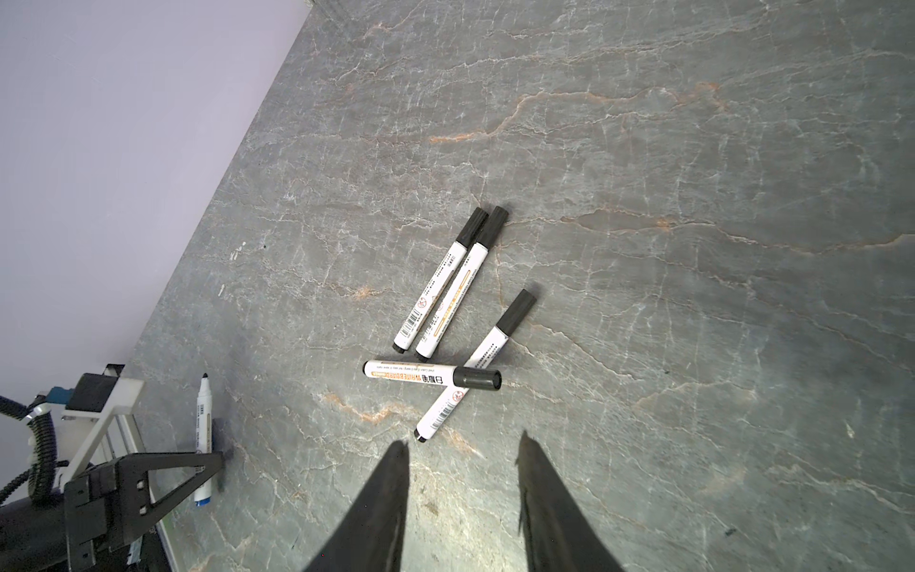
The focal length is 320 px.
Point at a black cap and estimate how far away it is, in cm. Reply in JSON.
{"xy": [516, 312], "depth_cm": 23.9}
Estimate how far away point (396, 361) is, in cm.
27.3
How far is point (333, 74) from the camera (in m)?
0.467
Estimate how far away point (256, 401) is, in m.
0.363
